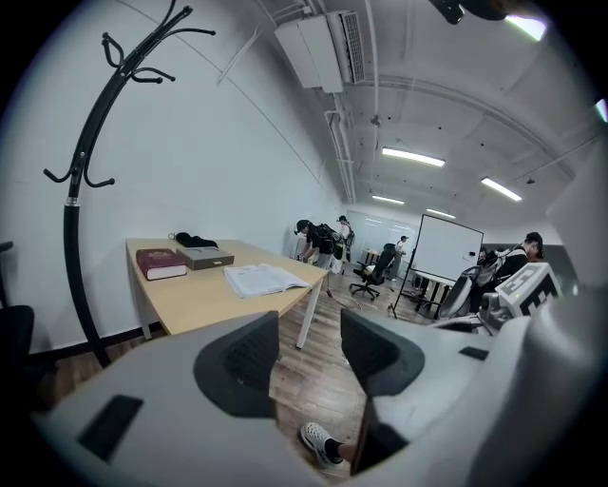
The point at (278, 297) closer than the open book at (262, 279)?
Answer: Yes.
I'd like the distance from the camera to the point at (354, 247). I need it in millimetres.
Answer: 5417 millimetres.
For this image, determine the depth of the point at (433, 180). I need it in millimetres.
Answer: 3668 millimetres.
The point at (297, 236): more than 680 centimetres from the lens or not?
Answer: No.
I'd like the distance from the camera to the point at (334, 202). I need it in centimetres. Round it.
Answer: 492 centimetres.
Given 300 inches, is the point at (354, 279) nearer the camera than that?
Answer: Yes.
